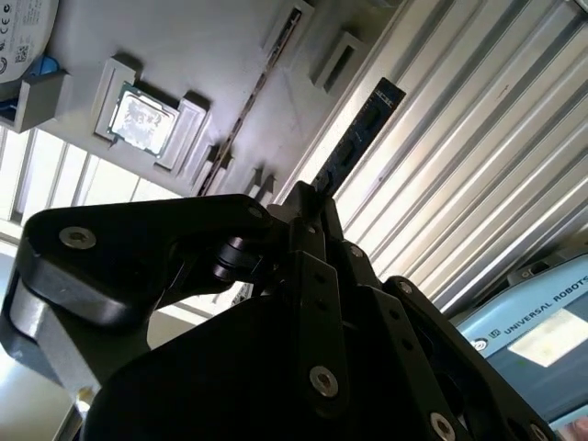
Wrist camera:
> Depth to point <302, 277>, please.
Relative to the camera, point <302, 277> sits at a depth of 8.7 cm.
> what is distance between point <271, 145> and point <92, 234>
From point <271, 145> to point <92, 234> it is 19.3 cm.
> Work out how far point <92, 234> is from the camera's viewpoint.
Point <92, 234> sits 7.4 cm from the camera.
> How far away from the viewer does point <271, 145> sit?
Point <271, 145> lies at roughly 25.7 cm from the camera.
